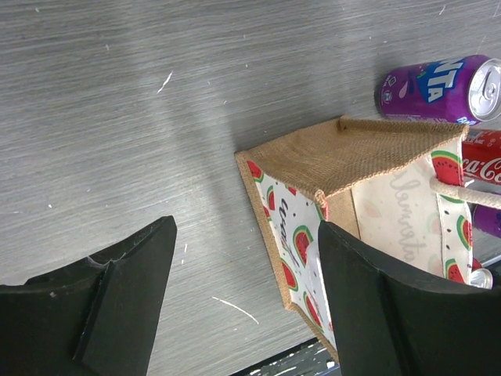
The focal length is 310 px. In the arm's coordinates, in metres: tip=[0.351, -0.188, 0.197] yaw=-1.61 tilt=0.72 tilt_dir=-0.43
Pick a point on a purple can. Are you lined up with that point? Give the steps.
Purple can: pixel (452, 90)
Spot straight below the gripper: (191, 166)
Gap right in the picture ~ 0.221 m
Gap up in the picture ~ 0.078 m
Picture right, in the arm's axes = (cos(yaw), sin(yaw)) = (cos(-1.61), sin(-1.61)) = (-0.039, -0.999)
Picture up, in the arm's axes = (-sin(yaw), cos(yaw)) = (0.999, -0.039)
Move = gap right * picture right + gap up * picture up = 0.221 * (-0.039, -0.999) + 0.078 * (0.999, -0.039) = (0.069, -0.224) m
Target = tip + move = (0.351, -0.188) + (0.069, -0.224) = (0.420, -0.412) m
Length of the move = sqrt(0.069**2 + (-0.224)**2) = 0.234 m
Lined up (within 0.02 m)? 0.234 >= 0.02, so no
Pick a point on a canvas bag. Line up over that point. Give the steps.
Canvas bag: pixel (358, 175)
Spot straight below the gripper: (191, 166)
Gap right in the picture ~ 0.095 m
Gap up in the picture ~ 0.012 m, after correcting for the viewing angle (in raw pixels, the point is below the landing spot)
Picture right, in the arm's axes = (cos(yaw), sin(yaw)) = (cos(-1.61), sin(-1.61)) = (-0.039, -0.999)
Picture up, in the arm's axes = (-sin(yaw), cos(yaw)) = (0.999, -0.039)
Move = gap right * picture right + gap up * picture up = 0.095 * (-0.039, -0.999) + 0.012 * (0.999, -0.039) = (0.008, -0.095) m
Target = tip + move = (0.351, -0.188) + (0.008, -0.095) = (0.359, -0.283) m
Length of the move = sqrt(0.008**2 + (-0.095)**2) = 0.095 m
Lined up before moving (within 0.02 m)? 0.095 >= 0.02, so no
